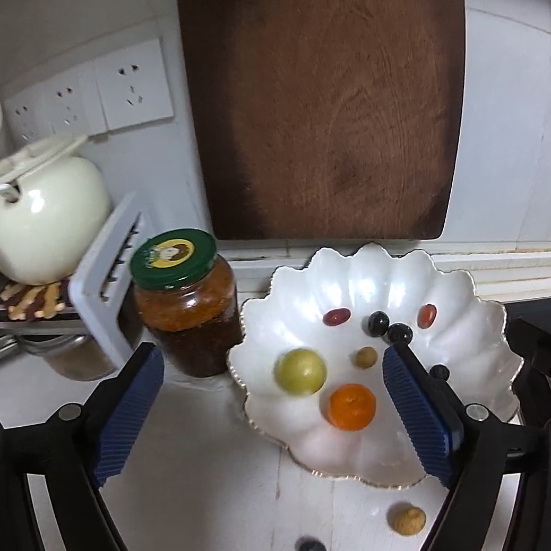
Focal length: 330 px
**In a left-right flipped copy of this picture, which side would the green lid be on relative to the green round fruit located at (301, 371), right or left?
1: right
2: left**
1: right

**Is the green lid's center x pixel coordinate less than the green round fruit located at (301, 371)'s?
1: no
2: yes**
2: yes

